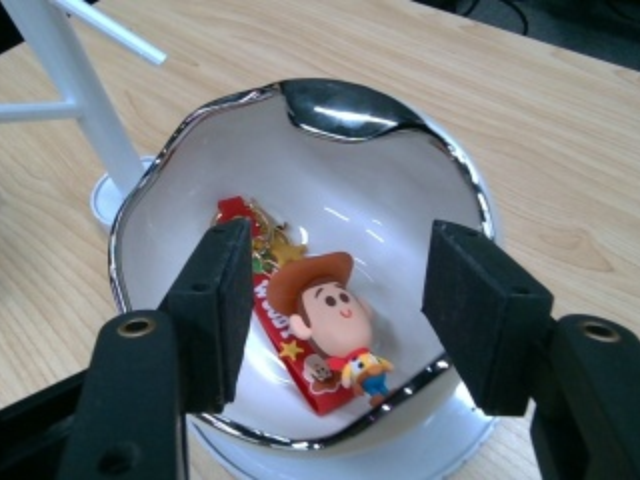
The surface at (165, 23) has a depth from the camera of 40.1 cm.
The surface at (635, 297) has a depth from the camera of 22.0 cm.
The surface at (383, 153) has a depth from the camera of 16.8 cm.
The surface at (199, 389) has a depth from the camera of 7.6 cm.
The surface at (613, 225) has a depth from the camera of 24.5 cm.
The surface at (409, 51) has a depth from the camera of 34.9 cm.
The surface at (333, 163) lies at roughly 19.4 cm from the camera.
